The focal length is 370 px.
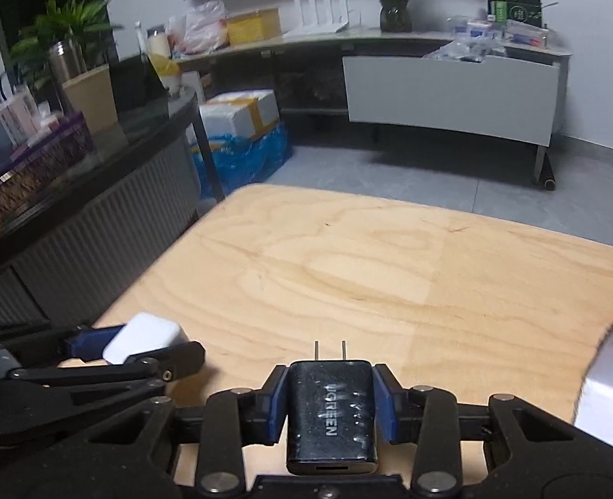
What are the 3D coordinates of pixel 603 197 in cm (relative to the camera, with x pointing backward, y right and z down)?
(-93.0, 96.8, -20.2)

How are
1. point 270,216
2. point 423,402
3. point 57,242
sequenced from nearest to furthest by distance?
point 423,402 < point 270,216 < point 57,242

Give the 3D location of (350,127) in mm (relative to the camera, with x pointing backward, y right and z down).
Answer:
(-1502, 179, -515)

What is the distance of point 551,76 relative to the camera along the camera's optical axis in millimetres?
705

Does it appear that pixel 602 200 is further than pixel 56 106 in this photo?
Yes

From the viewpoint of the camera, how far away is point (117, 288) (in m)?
0.514

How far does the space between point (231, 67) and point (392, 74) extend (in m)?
0.648

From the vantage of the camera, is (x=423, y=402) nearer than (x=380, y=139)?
Yes

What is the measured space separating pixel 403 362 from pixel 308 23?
147.8cm

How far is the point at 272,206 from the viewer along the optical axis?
1.145 ft

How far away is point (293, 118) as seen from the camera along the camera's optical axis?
1513 mm

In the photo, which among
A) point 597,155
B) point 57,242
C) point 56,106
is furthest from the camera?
point 597,155

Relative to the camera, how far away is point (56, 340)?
0.163 metres

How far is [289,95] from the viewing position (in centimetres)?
127.8

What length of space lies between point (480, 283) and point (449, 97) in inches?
32.65

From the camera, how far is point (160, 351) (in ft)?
0.555

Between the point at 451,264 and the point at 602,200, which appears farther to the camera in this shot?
the point at 602,200

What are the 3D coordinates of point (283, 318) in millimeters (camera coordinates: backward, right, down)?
(-234, -15, 44)

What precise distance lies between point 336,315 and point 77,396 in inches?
6.31

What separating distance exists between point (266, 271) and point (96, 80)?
1.632ft

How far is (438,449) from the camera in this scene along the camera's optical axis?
0.063 meters

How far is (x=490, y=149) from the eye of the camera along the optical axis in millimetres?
1222

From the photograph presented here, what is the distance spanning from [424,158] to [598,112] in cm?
75.5
